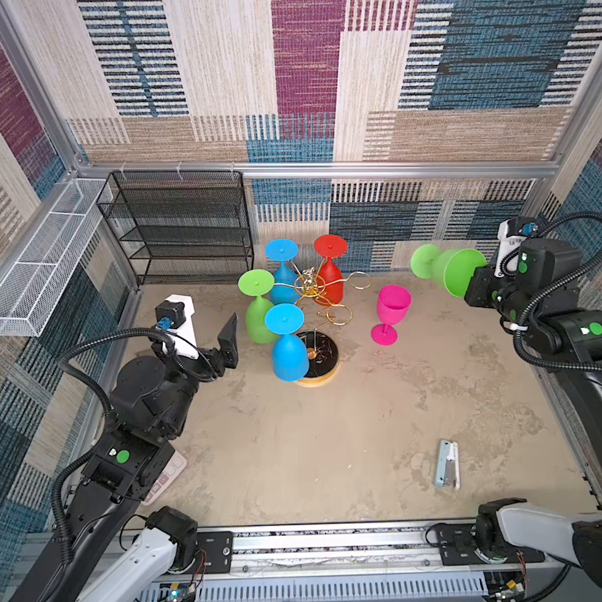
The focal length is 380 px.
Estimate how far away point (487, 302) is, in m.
0.616
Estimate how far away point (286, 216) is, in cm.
110.2
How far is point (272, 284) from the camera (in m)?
0.791
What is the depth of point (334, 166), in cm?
98.9
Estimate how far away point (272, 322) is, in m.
0.725
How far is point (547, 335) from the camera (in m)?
0.452
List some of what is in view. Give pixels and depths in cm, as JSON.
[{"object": "black wire shelf", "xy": [204, 218], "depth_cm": 110.1}, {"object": "gold wine glass rack", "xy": [323, 353], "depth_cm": 101.9}, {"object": "silver stapler", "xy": [448, 453], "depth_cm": 84.9}]
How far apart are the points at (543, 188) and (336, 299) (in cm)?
62.1
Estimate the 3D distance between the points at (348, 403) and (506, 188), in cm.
72.1
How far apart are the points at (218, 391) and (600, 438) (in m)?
0.791
